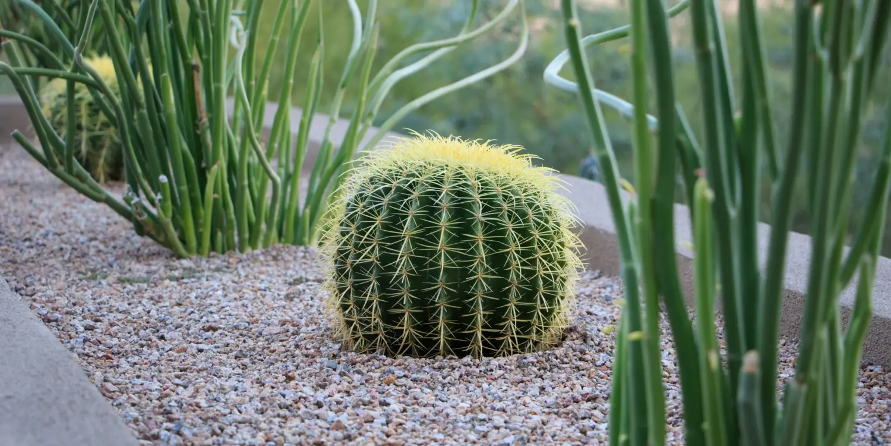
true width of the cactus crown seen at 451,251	0.3 m.
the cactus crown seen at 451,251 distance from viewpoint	1.6 m.
